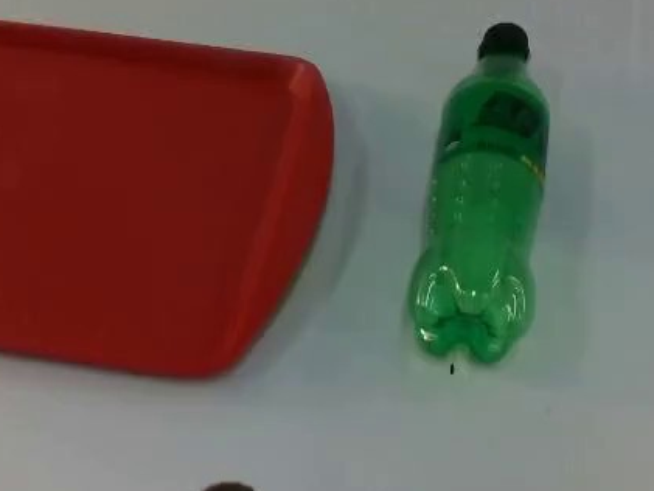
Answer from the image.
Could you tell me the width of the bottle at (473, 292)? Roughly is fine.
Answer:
Approximately 2 inches
